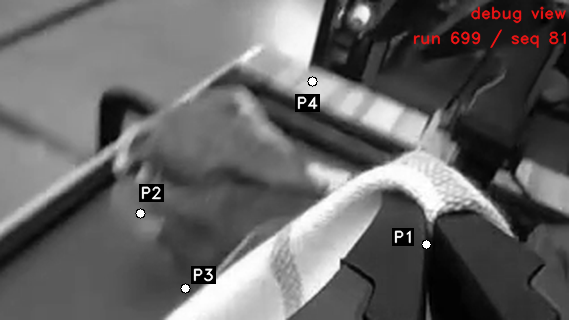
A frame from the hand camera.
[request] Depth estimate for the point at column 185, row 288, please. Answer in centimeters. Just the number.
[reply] 59.4
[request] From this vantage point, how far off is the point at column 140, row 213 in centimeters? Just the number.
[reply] 60.2
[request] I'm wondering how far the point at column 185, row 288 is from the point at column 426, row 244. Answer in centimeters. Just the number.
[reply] 53.7
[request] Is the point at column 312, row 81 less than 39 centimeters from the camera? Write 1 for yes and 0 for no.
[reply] 0
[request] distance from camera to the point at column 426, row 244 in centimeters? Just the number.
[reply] 8.1
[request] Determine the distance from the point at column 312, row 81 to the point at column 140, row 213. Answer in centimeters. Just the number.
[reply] 41.4
